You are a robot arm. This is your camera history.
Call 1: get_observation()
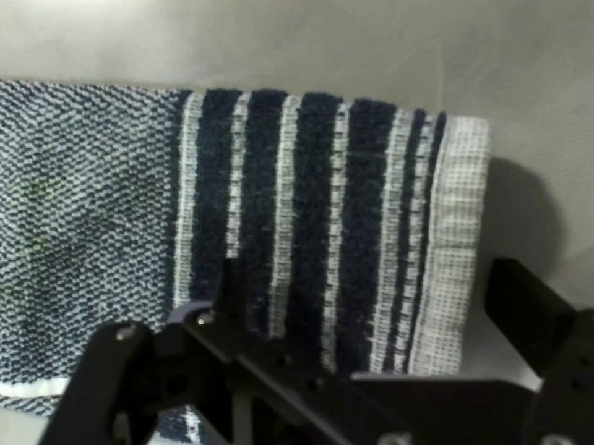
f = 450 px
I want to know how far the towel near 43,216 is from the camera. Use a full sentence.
From the lens, the towel near 43,216 is about 0.174 m away.
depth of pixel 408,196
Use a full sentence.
As far as I can tell, pixel 408,196 is 0.141 m from the camera.
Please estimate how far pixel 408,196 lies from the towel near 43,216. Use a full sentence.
A straight line from pixel 408,196 to the towel near 43,216 would be 0.137 m long.
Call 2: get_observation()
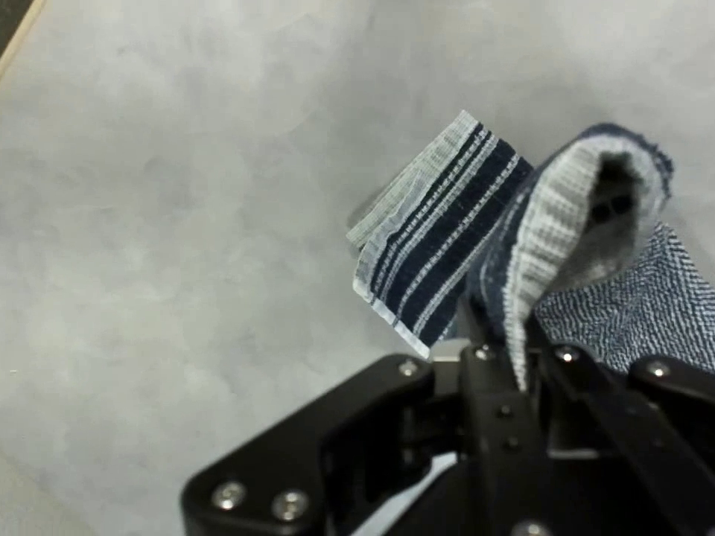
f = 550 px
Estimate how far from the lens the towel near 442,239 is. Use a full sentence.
As far as I can tell, the towel near 442,239 is 0.394 m from the camera.
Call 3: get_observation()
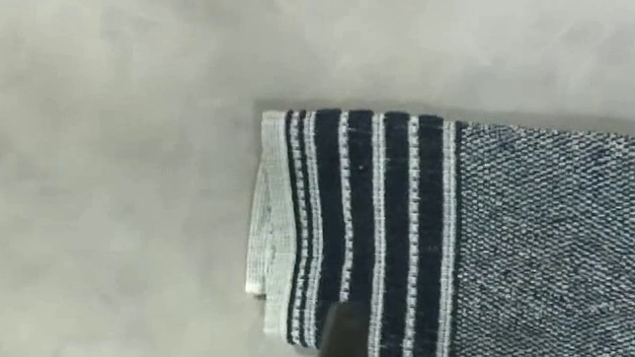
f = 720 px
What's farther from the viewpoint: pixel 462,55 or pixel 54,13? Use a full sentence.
Ranking pixel 462,55 and pixel 54,13 by depth, the farther comes out as pixel 54,13.
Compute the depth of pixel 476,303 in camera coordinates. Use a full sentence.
The depth of pixel 476,303 is 0.408 m.
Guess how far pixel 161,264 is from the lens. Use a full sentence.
Measured from the camera, pixel 161,264 is 0.474 m away.
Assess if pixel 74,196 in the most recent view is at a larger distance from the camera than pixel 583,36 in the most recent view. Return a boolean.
true
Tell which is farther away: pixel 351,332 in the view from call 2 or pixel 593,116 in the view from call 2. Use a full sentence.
From the camera's viewpoint, the farther of pixel 351,332 in the view from call 2 and pixel 593,116 in the view from call 2 is pixel 351,332 in the view from call 2.
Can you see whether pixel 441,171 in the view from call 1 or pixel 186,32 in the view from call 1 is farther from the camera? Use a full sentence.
Comparing pixel 441,171 in the view from call 1 with pixel 186,32 in the view from call 1, the object at greater depth is pixel 186,32 in the view from call 1.
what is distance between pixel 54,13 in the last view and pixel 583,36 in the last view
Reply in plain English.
Straight-line distance, pixel 54,13 in the last view to pixel 583,36 in the last view: 0.314 m.
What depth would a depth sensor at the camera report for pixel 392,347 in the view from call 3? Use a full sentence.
As far as I can tell, pixel 392,347 in the view from call 3 is 0.424 m from the camera.
